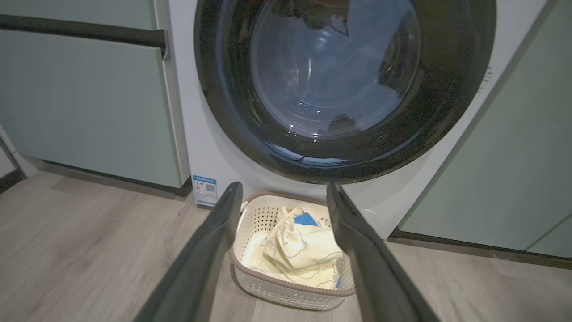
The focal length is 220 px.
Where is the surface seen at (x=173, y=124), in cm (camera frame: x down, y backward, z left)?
(-7.8, -52.1, 26.8)

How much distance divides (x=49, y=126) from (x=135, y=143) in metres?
0.267

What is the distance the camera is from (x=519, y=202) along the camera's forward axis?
0.520m

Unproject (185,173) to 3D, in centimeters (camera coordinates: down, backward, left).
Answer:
(5.1, -64.3, 29.3)

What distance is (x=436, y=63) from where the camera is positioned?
0.343 metres

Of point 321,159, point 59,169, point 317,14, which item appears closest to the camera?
point 317,14

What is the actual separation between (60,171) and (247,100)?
83.5 cm

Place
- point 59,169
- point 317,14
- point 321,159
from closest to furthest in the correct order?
point 317,14, point 321,159, point 59,169

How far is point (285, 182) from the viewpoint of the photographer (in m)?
0.578

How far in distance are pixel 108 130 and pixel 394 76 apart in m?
0.678

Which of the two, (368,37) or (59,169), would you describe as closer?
(368,37)

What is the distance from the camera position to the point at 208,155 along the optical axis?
21.96 inches

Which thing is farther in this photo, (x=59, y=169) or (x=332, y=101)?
(x=59, y=169)

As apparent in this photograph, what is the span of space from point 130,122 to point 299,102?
0.415 metres

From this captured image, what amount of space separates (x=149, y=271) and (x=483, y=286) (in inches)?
36.45

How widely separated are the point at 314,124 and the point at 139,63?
0.386m

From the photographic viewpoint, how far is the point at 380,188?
0.545 metres

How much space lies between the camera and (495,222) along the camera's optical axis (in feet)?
1.869

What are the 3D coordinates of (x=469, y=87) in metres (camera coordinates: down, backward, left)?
(-0.112, -0.343, -0.298)

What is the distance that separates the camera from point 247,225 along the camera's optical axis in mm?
587

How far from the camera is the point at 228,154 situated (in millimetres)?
546

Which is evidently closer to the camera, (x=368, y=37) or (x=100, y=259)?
(x=368, y=37)

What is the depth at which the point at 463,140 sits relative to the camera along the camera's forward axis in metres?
0.441
